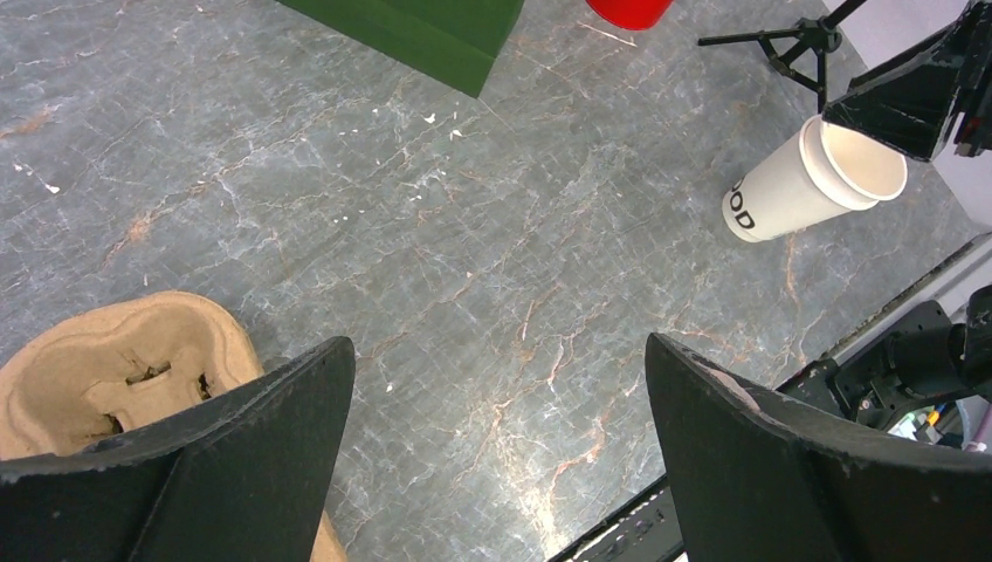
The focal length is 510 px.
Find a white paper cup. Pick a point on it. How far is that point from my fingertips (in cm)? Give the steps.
Where the fingertips would meet: at (497, 345), depth ≈ 14.9 cm
White paper cup: at (832, 172), depth ≈ 38.4 cm
Forward = object depth − fingertip depth = 38.4 − 14.9 = 23.5 cm
Right of the fingertips ≈ 25.4 cm
Down from the fingertips ≈ -10.3 cm
Straight-line distance = √(forward² + right² + down²) = √(23.5² + 25.4² + (-10.3)²) = 36.1 cm
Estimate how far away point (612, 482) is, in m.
0.388
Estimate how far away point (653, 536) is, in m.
0.385
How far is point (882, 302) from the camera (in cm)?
53.8
